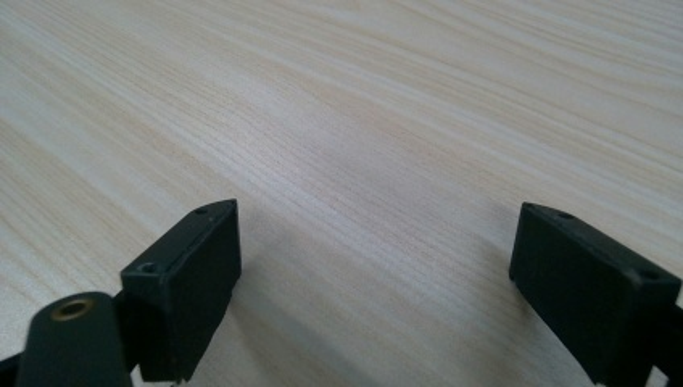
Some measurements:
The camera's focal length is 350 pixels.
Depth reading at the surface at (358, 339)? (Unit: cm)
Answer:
9.7 cm
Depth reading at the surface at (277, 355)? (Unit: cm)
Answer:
9.6 cm
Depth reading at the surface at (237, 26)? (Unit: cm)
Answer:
15.8 cm
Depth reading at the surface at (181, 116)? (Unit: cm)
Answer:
13.4 cm
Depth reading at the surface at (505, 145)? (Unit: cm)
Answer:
12.7 cm
